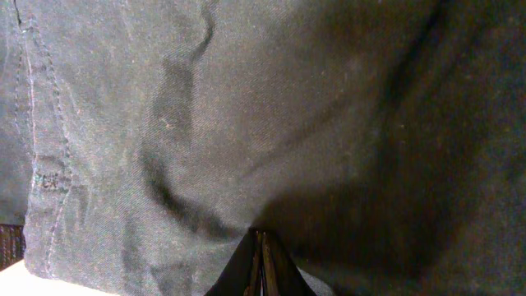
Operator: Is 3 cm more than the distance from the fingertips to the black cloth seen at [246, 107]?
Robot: No
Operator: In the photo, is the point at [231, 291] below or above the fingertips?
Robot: Below
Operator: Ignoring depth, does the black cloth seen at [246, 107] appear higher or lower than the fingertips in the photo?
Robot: Higher
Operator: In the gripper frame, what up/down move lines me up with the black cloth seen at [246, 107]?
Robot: Up 4.3 cm
